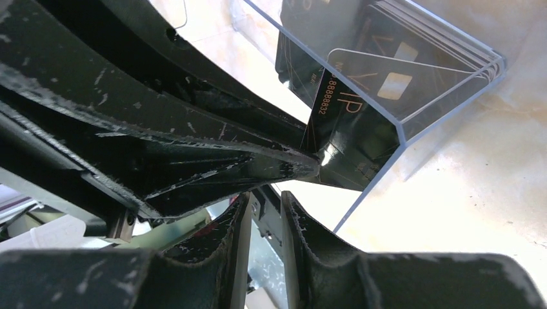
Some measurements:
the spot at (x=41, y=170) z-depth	9.4 centimeters.
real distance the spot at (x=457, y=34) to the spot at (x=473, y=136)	4.3 centimeters.
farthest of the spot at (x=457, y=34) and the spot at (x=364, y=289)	The spot at (x=457, y=34).
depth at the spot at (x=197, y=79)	10.8 centimeters.
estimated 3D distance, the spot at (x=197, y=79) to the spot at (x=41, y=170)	6.2 centimeters.
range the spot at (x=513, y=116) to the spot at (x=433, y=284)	10.7 centimeters.
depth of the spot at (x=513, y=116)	10.4 centimeters.
